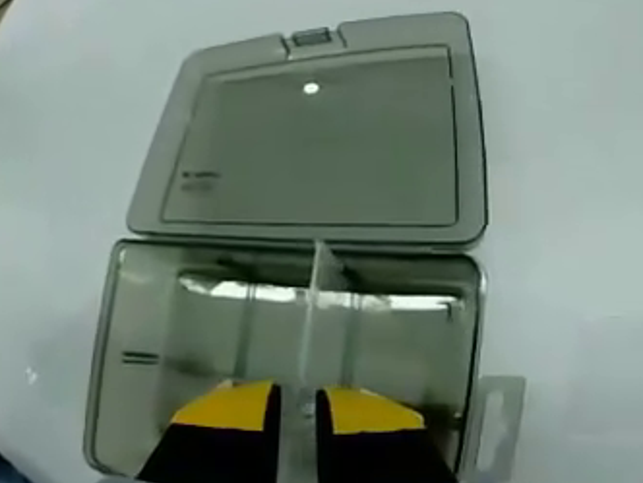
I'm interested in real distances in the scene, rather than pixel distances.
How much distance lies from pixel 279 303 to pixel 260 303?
10 millimetres

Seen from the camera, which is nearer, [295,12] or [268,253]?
[268,253]

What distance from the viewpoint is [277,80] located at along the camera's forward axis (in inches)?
7.97

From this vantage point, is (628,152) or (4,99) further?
(4,99)

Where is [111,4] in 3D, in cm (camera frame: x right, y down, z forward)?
(-22.5, -25.1, 34.4)

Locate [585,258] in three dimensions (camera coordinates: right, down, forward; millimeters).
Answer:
(115, 10, 151)

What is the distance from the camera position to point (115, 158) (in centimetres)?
26.4

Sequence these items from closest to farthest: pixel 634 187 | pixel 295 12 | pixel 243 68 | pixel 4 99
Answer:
pixel 634 187 < pixel 243 68 < pixel 295 12 < pixel 4 99

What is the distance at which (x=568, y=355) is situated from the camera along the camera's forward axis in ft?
0.474

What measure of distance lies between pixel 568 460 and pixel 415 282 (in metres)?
0.107

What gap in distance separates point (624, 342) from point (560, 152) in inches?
3.60

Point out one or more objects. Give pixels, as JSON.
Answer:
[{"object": "clear divider", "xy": [316, 295]}]

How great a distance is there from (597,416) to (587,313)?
0.148 ft

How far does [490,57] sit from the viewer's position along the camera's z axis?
0.189m

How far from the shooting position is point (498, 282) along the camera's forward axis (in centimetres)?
16.3

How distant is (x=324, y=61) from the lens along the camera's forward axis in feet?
0.646

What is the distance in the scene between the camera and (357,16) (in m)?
0.224

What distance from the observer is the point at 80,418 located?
0.217 m
